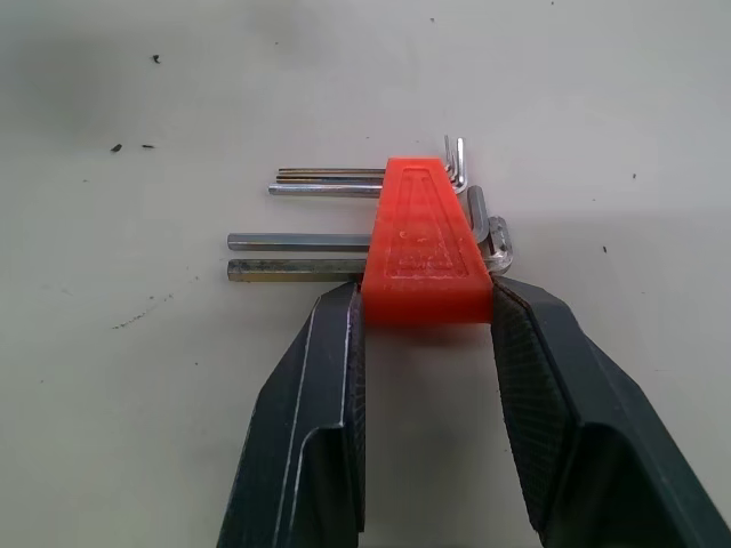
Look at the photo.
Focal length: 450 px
Q1. the depth at the surface at (x=500, y=171)?
A1. About 128 millimeters

Q2. If I'm looking through this camera, how far away is the surface at (x=464, y=311)?
A2. About 91 millimeters

Q3. Between the surface at (x=326, y=306) and the surface at (x=449, y=240), how far is it?
A3. About 33 millimeters

Q4. Which is nearer in depth, the surface at (x=360, y=183) or the surface at (x=449, y=240)?
A4. The surface at (x=449, y=240)

